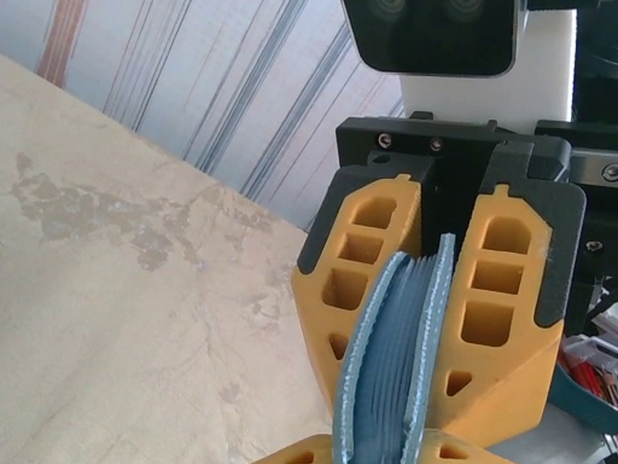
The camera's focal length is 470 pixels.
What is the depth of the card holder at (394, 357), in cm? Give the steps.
Physical size ≈ 1.5 cm
Opposite edges: (337, 395), (427, 408)
Apparent size = sqrt((427 - 337)^2 + (408 - 395)^2) = 91 px
Distance = focal length * physical size / apparent size = 470 * 1.5 / 91 = 7.7 cm
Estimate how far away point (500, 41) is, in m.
0.113
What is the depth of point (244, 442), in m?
0.398
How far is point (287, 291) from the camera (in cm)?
57.4
